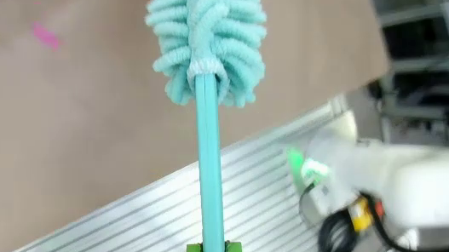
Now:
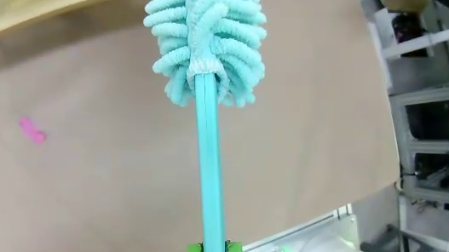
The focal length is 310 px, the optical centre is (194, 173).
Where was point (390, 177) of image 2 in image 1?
[380, 71]
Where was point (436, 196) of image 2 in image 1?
[419, 113]
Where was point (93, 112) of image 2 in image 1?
[102, 15]
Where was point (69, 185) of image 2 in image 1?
[84, 87]
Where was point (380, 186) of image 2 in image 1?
[372, 78]
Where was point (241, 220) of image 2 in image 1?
[253, 107]
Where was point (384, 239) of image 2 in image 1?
hidden
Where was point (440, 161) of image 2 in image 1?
[418, 80]
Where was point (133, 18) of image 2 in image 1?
out of view
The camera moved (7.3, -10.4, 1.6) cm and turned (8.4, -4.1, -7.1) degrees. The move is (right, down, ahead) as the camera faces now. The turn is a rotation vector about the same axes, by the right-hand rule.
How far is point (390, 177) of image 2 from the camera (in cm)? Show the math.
Same point in image 1: (380, 71)
Lens distortion: too large to triangulate
Depth ≈ 59.6 cm
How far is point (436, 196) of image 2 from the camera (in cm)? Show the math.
Same point in image 1: (419, 113)
Lens distortion: too large to triangulate
Depth ≈ 138.6 cm
